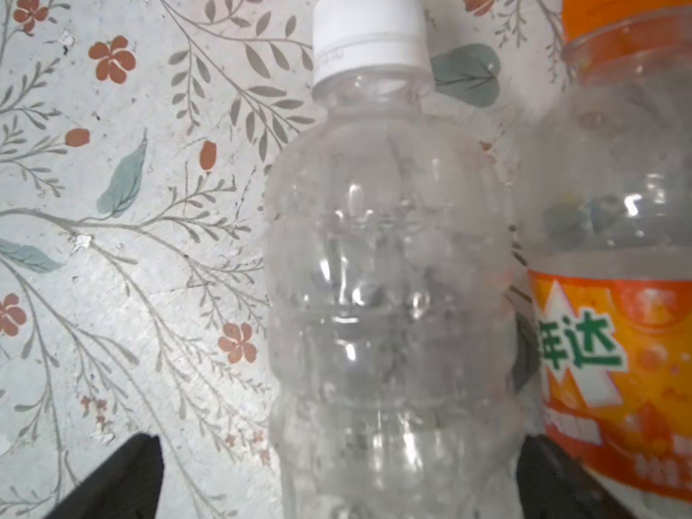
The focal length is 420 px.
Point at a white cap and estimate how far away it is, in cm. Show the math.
Location: (369, 17)
Edge pixels: (312, 33), (425, 26)
Size in pixels = sqrt((425 - 312)^2 + (33 - 26)^2) = 113 px
Real size ≈ 2.8 cm
Distance = focal length * real size / size in pixels = 420 * 2.8 / 113 = 10.4 cm
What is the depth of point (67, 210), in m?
0.153
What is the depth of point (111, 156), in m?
0.151
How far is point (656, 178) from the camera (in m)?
0.088
